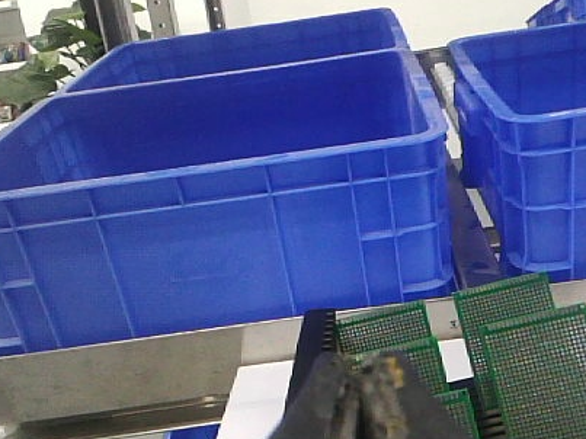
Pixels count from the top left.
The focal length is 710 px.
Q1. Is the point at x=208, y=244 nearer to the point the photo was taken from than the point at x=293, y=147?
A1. Yep

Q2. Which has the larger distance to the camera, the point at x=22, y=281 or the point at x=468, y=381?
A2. The point at x=22, y=281

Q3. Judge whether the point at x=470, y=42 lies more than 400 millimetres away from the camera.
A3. Yep

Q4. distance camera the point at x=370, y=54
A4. Approximately 805 millimetres

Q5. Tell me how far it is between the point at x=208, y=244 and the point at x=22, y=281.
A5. Approximately 153 millimetres

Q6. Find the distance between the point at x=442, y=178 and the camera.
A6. Approximately 557 millimetres

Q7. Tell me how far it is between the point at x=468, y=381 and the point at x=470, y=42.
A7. Approximately 461 millimetres

